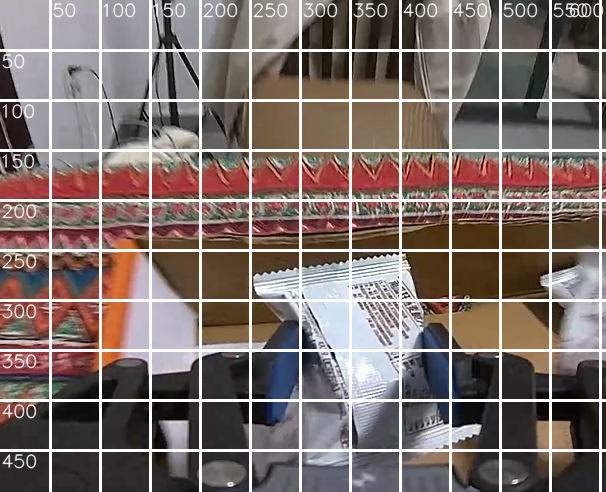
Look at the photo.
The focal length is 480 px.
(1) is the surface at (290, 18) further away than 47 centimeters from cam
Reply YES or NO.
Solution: YES
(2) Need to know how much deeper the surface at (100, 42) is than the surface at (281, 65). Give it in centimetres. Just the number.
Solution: 43.1
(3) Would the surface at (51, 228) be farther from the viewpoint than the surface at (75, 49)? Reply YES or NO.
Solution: NO
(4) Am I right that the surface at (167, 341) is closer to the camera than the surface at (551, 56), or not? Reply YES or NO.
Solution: YES
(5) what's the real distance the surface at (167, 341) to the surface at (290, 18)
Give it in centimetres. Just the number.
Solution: 82.6
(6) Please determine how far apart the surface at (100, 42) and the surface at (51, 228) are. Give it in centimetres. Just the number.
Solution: 136.6
